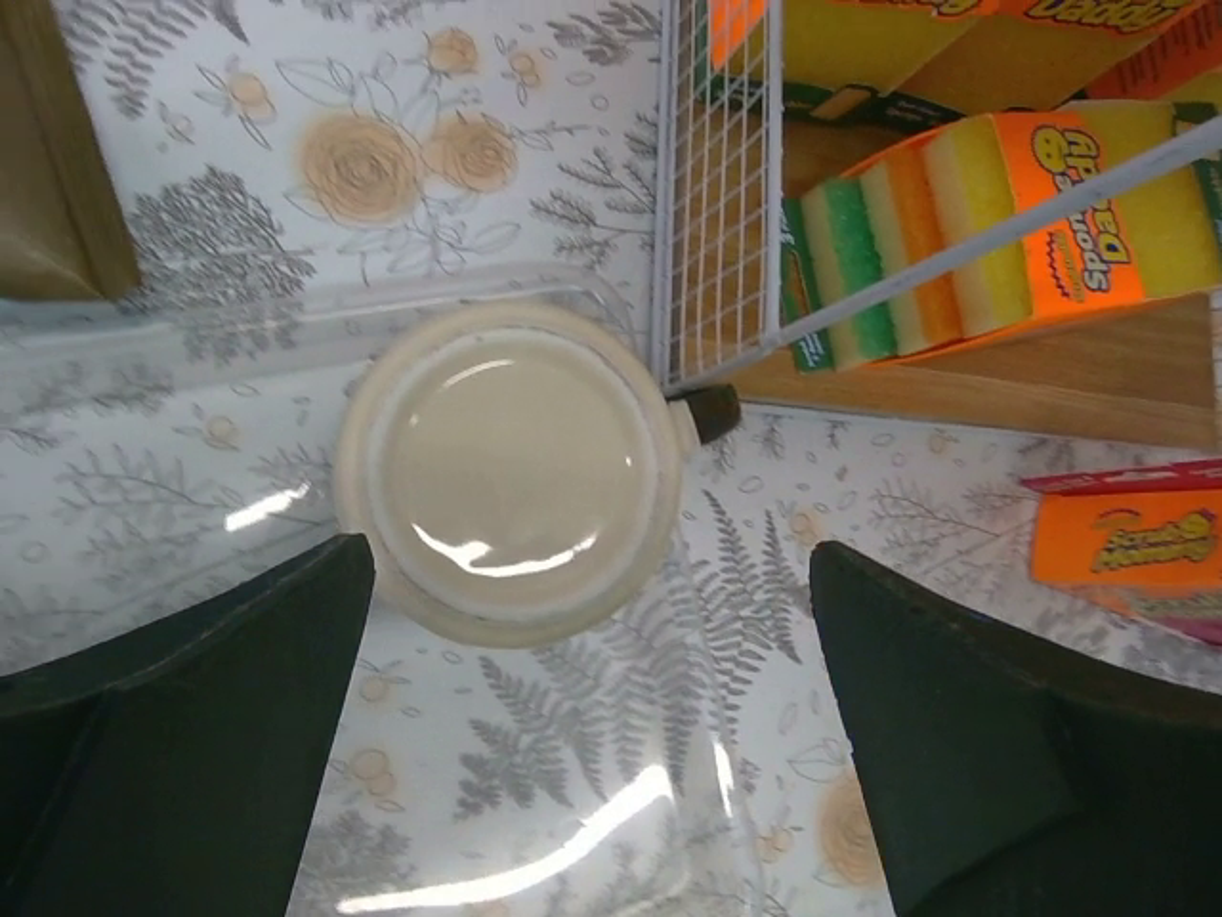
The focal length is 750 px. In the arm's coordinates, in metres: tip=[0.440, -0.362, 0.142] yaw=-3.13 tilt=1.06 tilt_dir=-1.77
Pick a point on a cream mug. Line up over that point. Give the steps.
Cream mug: at (506, 474)
Spot straight below the gripper: (549, 558)
Gap right in the image ≈ -0.011 m
Gap up in the image ≈ 0.019 m
Image right, in the arm's axes = (cos(yaw), sin(yaw)) = (cos(-3.13), sin(-3.13)) = (-1.000, -0.012)
Image up, in the arm's axes = (-sin(yaw), cos(yaw)) = (0.012, -1.000)
Move = gap right × image right + gap up × image up = -0.011 × (-1.000, -0.012) + 0.019 × (0.012, -1.000) = (0.011, -0.019) m
Goal = tip + move = (0.440, -0.362) + (0.011, -0.019) = (0.451, -0.381) m
Length of the move = √(0.011² + (-0.019)²) = 0.022 m
Lined up before moving (within 0.02 m)? 0.022 ≥ 0.02, so no
